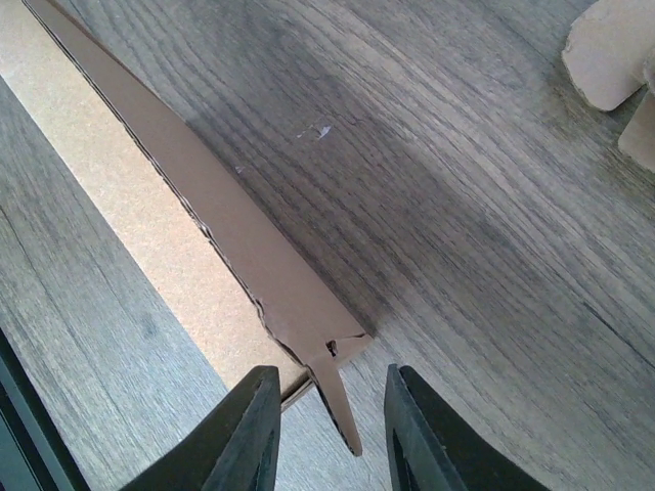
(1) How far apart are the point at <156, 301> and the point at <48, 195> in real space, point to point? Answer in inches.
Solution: About 4.9 inches, straight-line.
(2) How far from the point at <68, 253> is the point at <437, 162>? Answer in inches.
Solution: It comes to 10.4 inches.
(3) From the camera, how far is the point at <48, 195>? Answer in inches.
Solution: 11.6 inches.
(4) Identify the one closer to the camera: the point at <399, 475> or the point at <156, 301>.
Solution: Looks like the point at <399, 475>.
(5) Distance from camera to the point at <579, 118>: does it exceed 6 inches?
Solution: Yes
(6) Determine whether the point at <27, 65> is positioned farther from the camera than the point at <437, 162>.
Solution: No
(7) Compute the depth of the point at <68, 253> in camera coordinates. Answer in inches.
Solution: 11.1 inches from the camera.
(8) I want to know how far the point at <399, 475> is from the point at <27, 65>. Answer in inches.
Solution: It's about 7.3 inches.
